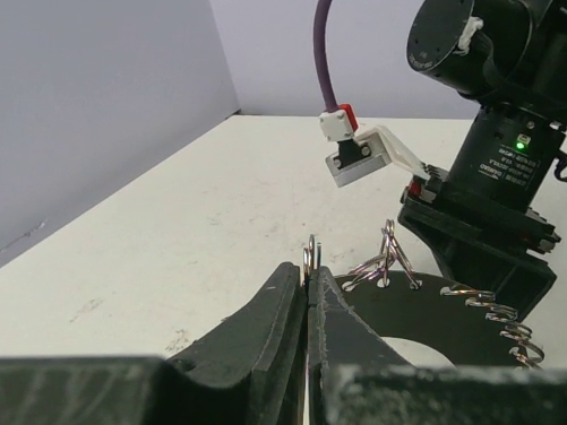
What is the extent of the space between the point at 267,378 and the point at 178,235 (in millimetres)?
574

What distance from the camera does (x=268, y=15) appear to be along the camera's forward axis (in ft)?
2.924

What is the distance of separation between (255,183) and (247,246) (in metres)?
0.161

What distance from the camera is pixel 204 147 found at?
2.870 feet

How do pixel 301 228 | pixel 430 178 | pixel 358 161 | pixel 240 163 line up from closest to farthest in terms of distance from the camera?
pixel 430 178
pixel 358 161
pixel 301 228
pixel 240 163

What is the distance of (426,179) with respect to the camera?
30.8 centimetres

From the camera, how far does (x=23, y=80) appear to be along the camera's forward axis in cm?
70.4

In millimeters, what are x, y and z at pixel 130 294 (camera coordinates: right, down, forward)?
(-164, 89, 545)

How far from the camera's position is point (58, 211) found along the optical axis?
30.48 inches

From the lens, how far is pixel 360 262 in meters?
0.491

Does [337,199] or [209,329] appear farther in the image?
[337,199]

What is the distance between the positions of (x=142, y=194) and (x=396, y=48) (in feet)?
1.522

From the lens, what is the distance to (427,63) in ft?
0.861

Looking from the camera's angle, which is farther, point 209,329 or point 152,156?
point 152,156

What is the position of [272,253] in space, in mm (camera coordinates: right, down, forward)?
(-11, 46, 545)

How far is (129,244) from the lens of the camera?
643 millimetres

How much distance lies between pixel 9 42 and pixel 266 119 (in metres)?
0.421

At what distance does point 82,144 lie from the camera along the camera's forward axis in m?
0.787

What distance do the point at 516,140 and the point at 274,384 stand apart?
25.9 centimetres

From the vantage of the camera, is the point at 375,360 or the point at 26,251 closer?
the point at 375,360

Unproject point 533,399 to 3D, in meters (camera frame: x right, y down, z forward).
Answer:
(0.016, 0.012, 0.030)

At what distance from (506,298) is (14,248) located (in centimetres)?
66.9

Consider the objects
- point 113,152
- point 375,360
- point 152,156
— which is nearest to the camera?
point 375,360
